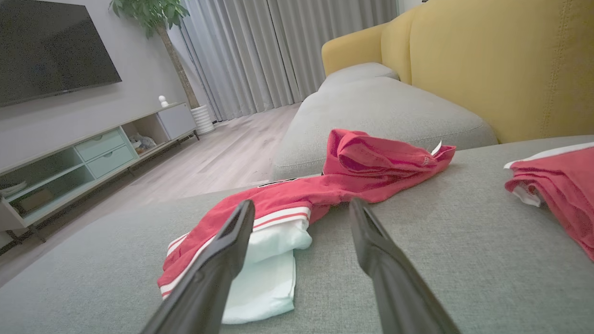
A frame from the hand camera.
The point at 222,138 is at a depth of 9 feet.
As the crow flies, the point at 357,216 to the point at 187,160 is 8 feet.
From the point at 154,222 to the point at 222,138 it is 8 feet.
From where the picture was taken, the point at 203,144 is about 9 feet away.
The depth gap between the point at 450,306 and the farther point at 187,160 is 7 feet.
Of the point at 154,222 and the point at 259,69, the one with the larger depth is the point at 259,69.
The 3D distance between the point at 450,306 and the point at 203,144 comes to 9 feet.
